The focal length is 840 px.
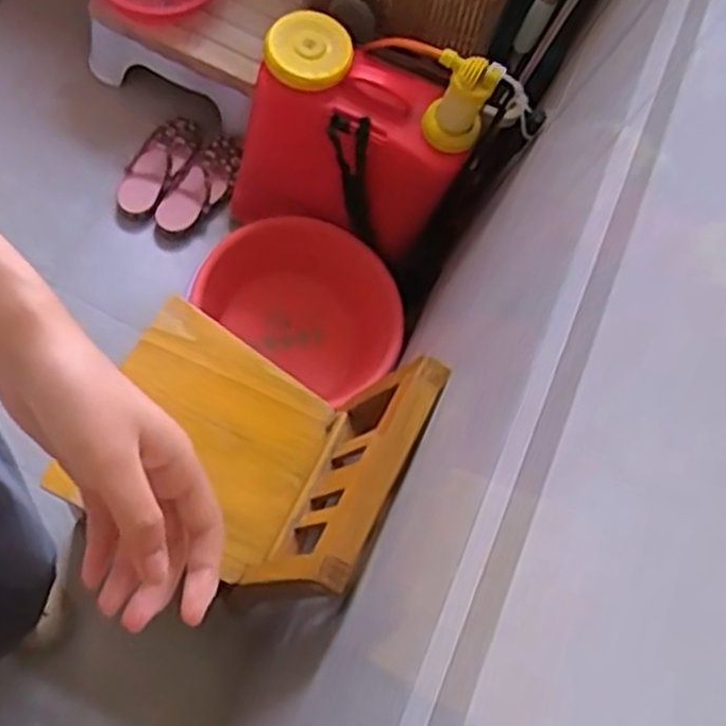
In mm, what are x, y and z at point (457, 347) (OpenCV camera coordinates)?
(131, -28, 1247)

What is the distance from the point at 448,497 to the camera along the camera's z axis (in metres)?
0.918

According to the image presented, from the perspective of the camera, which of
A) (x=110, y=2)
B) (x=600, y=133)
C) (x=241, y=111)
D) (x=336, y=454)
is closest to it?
(x=336, y=454)

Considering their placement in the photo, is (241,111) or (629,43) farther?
(241,111)

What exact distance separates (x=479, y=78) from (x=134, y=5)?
0.628 meters

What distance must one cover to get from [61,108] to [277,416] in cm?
87.2

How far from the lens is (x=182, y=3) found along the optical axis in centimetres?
145.4

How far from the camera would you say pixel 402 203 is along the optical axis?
54.99 inches

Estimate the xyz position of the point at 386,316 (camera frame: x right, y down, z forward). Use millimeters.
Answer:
(36, -87, 1502)

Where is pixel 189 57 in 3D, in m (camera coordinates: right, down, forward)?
(-0.306, -0.541, 1.419)

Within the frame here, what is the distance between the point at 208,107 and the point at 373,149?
0.453 meters

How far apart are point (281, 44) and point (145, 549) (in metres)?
1.017

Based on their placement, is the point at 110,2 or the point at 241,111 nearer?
the point at 110,2

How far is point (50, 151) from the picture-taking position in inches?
60.30

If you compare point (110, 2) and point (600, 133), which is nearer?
point (600, 133)

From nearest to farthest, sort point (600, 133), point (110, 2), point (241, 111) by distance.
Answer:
point (600, 133) < point (110, 2) < point (241, 111)

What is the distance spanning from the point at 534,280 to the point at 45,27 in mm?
1162

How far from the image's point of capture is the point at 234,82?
1440mm

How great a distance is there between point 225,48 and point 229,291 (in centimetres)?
43.7

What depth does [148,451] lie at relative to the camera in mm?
350

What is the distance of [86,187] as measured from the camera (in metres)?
1.509

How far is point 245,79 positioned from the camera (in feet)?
4.752

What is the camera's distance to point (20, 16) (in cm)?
162.5
